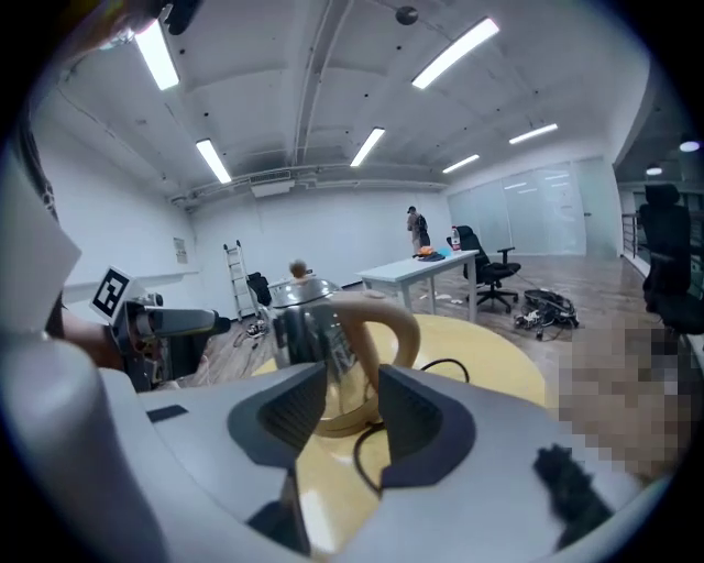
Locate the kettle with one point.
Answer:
[312, 337]

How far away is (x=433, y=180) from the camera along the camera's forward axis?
4954mm

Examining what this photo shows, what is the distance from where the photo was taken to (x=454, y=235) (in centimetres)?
113.2

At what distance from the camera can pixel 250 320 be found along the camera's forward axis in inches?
134.07

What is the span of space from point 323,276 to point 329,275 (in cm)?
15.1

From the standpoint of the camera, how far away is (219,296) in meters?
3.40

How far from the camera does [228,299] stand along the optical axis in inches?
137.37

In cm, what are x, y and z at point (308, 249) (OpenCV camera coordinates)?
(-117.7, -86.0, 415.6)

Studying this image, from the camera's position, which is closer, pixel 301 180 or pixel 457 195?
pixel 301 180

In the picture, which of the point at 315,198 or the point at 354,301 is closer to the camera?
the point at 354,301

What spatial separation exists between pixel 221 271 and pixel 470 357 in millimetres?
4692

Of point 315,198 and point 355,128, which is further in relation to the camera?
point 315,198

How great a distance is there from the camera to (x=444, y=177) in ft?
16.98

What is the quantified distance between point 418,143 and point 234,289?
626.9cm

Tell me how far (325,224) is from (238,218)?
224.3 cm

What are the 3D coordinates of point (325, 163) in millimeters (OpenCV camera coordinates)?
(-760, -3117, 3767)

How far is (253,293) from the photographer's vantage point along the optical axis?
141.09 inches

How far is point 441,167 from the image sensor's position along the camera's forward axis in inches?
191.14
